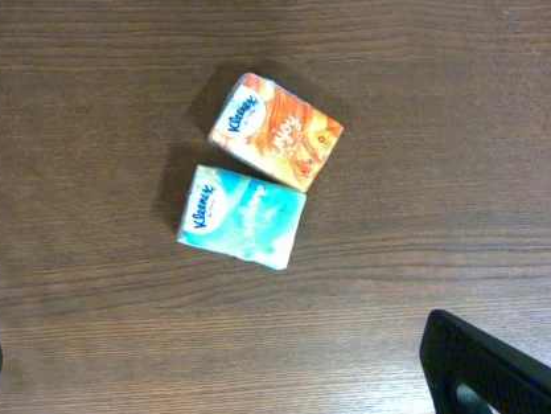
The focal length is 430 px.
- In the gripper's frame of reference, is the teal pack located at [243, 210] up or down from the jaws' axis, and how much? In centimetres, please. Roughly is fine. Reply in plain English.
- The up/down offset of the teal pack located at [243, 210] from the tool axis, in the end effector's frame, is 6 cm down.
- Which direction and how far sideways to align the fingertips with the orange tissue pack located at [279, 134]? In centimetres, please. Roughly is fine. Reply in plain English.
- The lateral move that lines the hand up with the orange tissue pack located at [279, 134] is 4 cm right.
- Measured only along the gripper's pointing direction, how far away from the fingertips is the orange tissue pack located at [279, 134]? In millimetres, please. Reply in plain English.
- The along-axis distance from the fingertips to the orange tissue pack located at [279, 134] works out to 197 mm.
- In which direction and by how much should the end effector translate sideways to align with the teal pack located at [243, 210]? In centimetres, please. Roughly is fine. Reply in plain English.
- The horizontal offset in the image from the tool tip to the teal pack located at [243, 210] is 2 cm right.
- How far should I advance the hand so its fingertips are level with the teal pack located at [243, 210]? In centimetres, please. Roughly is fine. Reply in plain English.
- To be level with the teal pack located at [243, 210], the gripper must still advance 17 cm.
